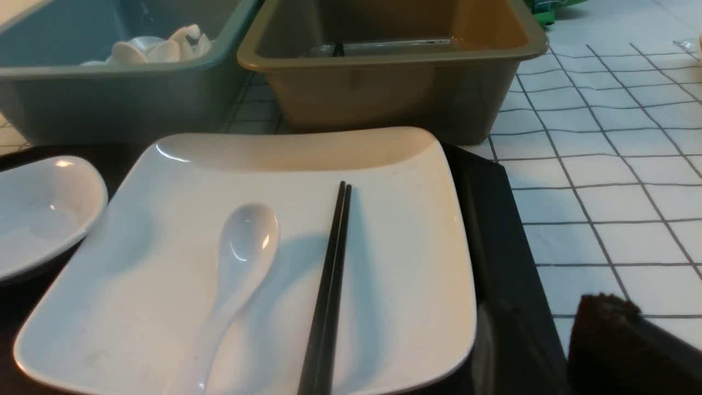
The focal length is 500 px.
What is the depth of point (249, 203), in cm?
36.3
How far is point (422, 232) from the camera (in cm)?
33.1
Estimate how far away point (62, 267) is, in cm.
31.8
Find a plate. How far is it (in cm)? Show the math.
Location: (412, 247)
Edges: (64, 270), (470, 259)
Apparent size = √((470 − 64)² + (270 − 259)²) = 406 px
Real size ≈ 24.5 cm
Distance from the camera = focal length × real size / apparent size = 500 × 24.5 / 406 = 30.2 cm
